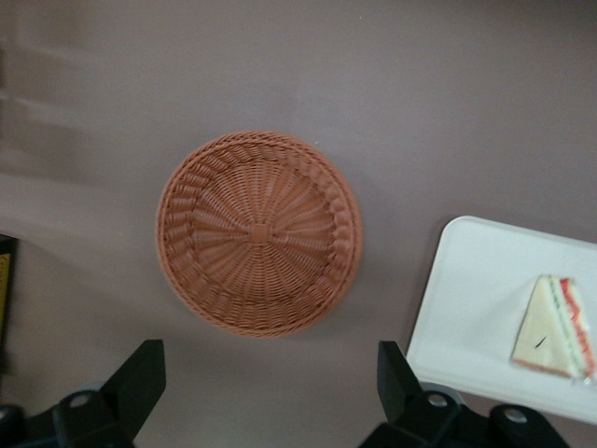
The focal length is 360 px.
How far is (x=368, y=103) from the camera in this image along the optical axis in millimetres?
524

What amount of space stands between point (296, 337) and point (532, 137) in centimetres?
46.1

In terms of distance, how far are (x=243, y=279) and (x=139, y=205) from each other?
0.204 metres

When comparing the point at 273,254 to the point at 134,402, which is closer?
the point at 134,402

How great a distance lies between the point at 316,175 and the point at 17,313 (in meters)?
0.563

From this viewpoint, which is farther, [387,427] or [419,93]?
[419,93]

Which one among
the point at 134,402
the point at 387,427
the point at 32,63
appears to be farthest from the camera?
the point at 32,63

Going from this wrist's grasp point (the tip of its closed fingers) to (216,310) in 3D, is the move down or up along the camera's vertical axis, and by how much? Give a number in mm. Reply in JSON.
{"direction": "down", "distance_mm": 70}

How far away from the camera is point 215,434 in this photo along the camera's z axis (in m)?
0.618

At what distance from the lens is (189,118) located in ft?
1.796

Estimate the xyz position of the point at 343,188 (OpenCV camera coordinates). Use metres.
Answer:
(0.057, -0.054, 0.484)

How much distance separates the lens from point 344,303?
0.569m

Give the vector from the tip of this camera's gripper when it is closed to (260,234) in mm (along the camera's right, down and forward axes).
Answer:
(-49, -44, 386)

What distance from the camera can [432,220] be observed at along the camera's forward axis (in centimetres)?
54.1

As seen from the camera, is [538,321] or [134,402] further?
[538,321]

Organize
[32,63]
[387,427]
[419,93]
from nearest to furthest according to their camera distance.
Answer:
[387,427]
[419,93]
[32,63]

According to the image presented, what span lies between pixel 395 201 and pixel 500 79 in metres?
0.222

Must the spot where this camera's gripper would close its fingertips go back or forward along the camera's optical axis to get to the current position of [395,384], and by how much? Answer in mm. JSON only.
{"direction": "back", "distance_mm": 45}

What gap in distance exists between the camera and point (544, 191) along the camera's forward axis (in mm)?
523

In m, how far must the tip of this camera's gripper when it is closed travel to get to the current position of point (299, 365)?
0.458

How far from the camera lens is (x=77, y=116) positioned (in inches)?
22.07

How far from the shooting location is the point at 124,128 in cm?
55.7

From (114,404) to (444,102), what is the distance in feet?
1.765

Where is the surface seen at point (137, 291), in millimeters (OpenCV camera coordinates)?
(-269, 103, 593)

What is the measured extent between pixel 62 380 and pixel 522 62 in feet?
2.917

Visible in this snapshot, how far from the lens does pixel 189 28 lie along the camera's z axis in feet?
1.738

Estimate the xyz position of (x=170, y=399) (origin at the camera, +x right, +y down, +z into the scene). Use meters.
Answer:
(-0.224, 0.293, 0.616)
